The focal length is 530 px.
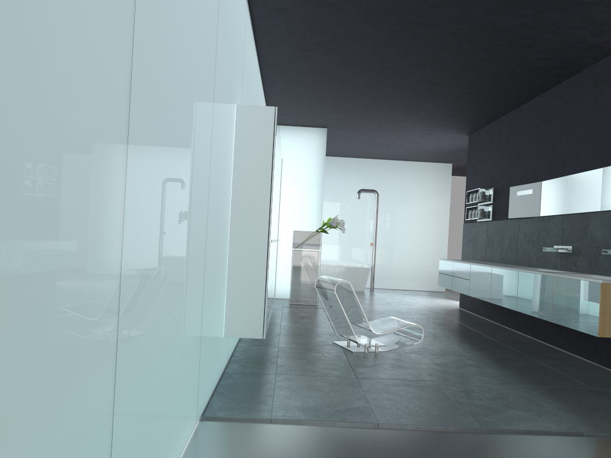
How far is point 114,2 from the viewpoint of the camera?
1628 millimetres

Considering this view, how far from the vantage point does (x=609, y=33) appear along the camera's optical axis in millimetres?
5863

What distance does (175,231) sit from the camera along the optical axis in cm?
266

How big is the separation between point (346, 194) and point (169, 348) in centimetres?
1299

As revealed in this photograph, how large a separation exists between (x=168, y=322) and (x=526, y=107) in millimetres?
7966

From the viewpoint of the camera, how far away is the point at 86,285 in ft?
5.01

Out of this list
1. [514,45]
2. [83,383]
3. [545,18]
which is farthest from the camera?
[514,45]

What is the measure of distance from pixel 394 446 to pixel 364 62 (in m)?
5.33

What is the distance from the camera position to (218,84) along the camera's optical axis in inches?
152

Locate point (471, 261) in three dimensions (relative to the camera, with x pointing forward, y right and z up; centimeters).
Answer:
(970, 304, -38)

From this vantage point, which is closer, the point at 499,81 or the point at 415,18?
the point at 415,18

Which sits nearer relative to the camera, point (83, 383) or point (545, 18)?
point (83, 383)

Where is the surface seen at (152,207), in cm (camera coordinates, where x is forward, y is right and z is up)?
(220, -64, 14)

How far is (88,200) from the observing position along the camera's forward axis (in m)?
1.51

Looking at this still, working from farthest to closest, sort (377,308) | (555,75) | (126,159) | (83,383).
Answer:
(377,308) > (555,75) > (126,159) > (83,383)

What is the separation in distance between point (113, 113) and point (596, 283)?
16.6 feet

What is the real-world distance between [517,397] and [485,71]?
15.1 feet

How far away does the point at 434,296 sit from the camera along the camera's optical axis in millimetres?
14100

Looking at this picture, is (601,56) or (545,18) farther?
(601,56)

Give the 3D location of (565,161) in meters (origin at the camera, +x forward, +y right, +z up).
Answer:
(7.42, 3.65, 1.10)

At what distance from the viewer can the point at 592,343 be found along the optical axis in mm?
6541

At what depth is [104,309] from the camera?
1685 mm

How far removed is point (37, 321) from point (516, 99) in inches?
346
